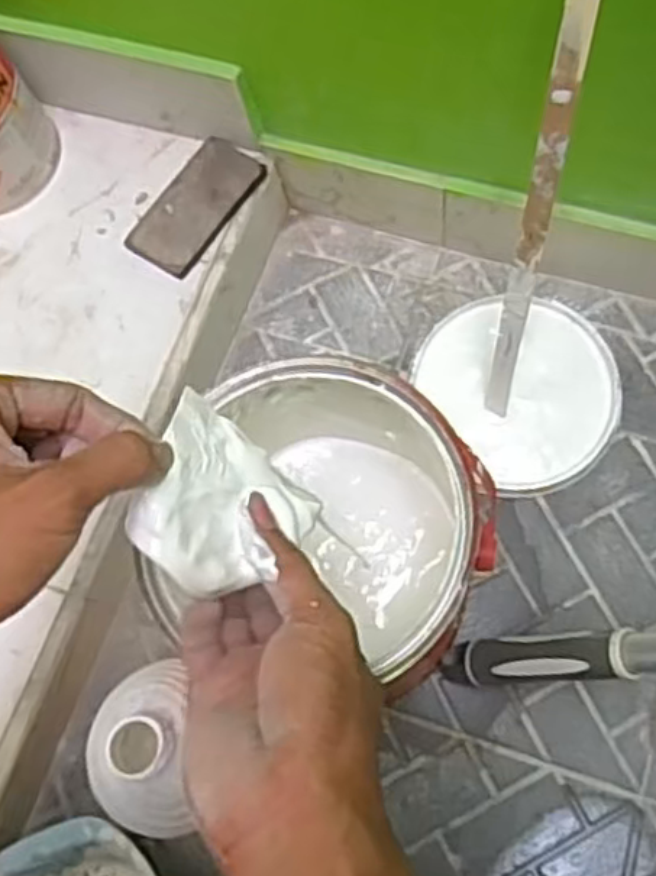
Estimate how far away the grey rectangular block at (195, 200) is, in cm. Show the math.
Endpoints: (242, 149), (150, 263)
True span ≈ 11.4 cm
Span in pixels = √((242 - 150)² + (263 - 149)²) = 146 px
Focal length ≈ 910 px
Depth = focal length · true span / span in pixels = 910 · 11.4 / 146 = 71.1 cm
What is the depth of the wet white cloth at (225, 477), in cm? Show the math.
Endpoints: (168, 423), (302, 543)
True span ≈ 7.5 cm
Span in pixels = √((302 - 168)² + (543 - 423)²) = 180 px
Depth = focal length · true span / span in pixels = 910 · 7.5 / 180 = 37.9 cm
